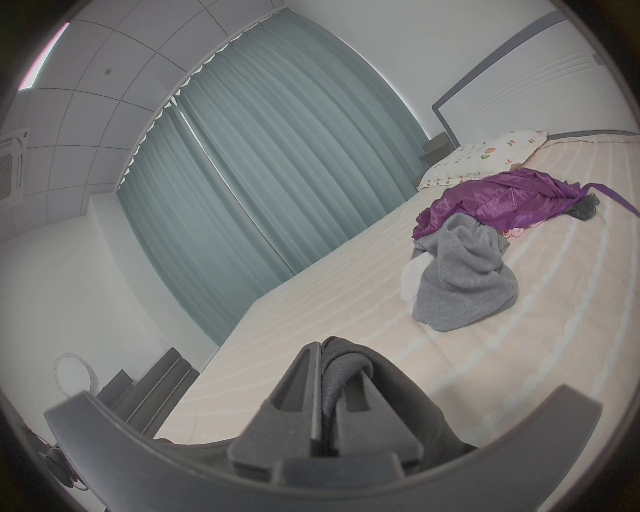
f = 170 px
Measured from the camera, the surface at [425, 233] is 0.35 m away.
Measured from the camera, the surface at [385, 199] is 1.35 m away.
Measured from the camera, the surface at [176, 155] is 1.33 m away.
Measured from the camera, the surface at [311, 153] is 1.28 m away.
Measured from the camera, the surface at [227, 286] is 1.71 m away.
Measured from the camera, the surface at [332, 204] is 1.39 m away.
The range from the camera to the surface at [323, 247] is 1.51 m.
